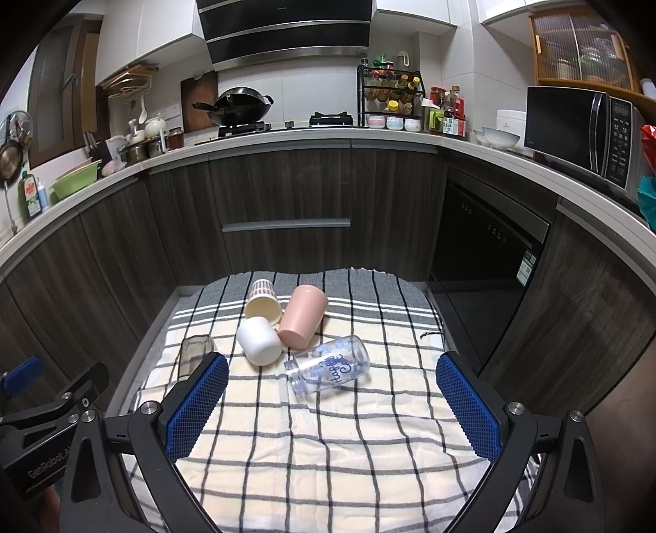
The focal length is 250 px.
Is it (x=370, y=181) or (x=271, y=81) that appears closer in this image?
(x=370, y=181)

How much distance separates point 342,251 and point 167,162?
3.055ft

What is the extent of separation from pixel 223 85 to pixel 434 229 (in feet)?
4.90

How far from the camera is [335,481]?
25.4 centimetres

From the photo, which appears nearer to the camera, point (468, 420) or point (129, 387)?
point (468, 420)

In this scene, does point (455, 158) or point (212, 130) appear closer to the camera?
point (455, 158)

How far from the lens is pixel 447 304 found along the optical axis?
3.305ft

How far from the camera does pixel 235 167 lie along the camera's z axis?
0.92 metres

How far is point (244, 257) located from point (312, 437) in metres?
1.01

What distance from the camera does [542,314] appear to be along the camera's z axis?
1.408 feet

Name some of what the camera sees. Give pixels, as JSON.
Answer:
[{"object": "clear bottle", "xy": [332, 364]}]

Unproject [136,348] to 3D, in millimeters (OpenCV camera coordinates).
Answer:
(-910, 312, 881)

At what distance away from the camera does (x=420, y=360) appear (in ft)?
1.38

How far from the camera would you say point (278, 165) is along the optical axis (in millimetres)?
925

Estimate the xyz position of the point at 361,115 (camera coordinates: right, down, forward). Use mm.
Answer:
(147, -858, 1103)

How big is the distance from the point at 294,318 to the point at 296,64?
1469 millimetres

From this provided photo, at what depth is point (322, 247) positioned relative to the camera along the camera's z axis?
1.15 m

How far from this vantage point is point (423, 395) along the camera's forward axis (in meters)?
0.36
